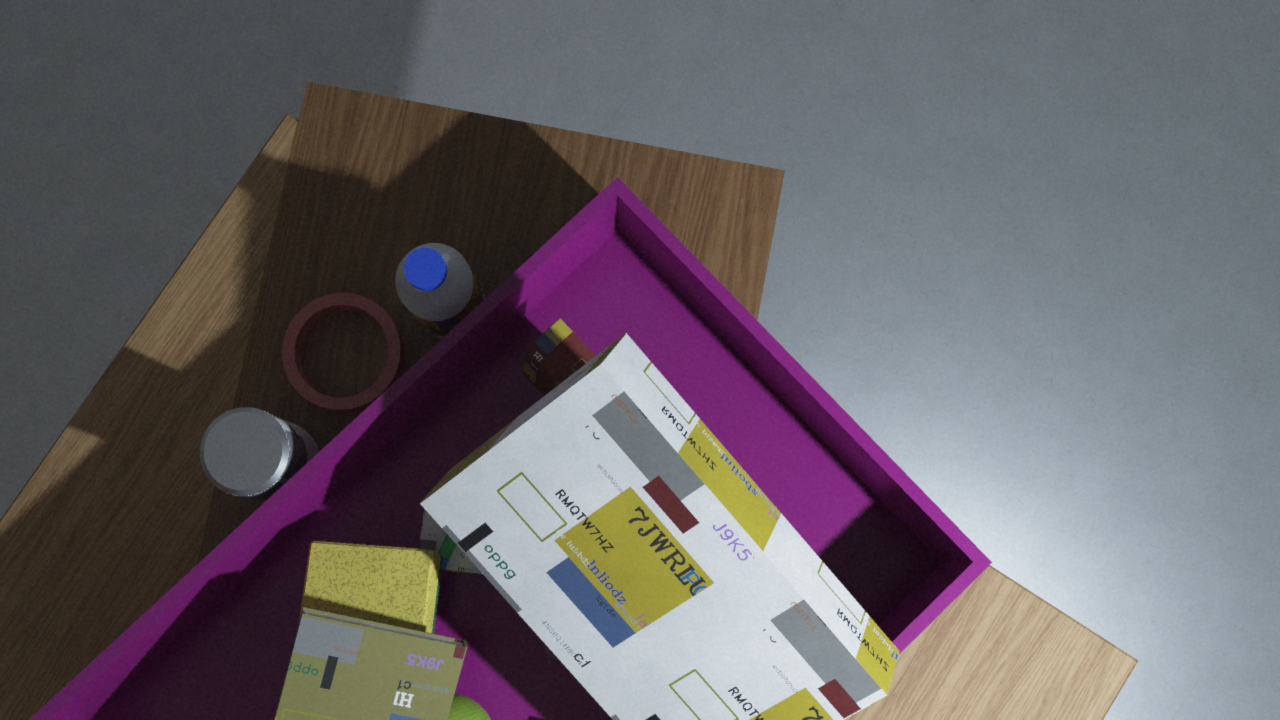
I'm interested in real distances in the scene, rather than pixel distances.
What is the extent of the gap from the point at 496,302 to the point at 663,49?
92.7 centimetres

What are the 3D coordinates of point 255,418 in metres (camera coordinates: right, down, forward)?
(-0.285, 0.043, 1.137)

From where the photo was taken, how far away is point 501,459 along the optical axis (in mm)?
1062

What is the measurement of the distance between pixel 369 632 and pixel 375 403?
6.64 inches

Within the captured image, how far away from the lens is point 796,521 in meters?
1.245

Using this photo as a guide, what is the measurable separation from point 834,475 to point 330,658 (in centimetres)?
42.7

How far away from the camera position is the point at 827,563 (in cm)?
124.1

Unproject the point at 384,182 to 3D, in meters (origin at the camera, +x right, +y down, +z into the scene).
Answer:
(-0.214, -0.149, 1.287)

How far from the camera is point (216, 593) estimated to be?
1.208m

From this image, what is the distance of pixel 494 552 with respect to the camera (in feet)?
3.593

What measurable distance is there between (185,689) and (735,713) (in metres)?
0.453

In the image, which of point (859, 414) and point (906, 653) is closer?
point (906, 653)

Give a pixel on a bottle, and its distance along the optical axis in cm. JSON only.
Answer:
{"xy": [437, 287], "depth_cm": 112.5}

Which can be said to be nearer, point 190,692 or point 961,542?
point 961,542

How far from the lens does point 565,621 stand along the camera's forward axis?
3.608 ft

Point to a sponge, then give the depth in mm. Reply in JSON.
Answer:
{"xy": [374, 583], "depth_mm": 1159}

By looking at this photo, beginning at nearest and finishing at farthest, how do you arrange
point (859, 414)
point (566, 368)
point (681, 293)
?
1. point (566, 368)
2. point (681, 293)
3. point (859, 414)

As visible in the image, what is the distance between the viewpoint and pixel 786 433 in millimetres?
1255

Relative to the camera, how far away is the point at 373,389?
4.063 feet
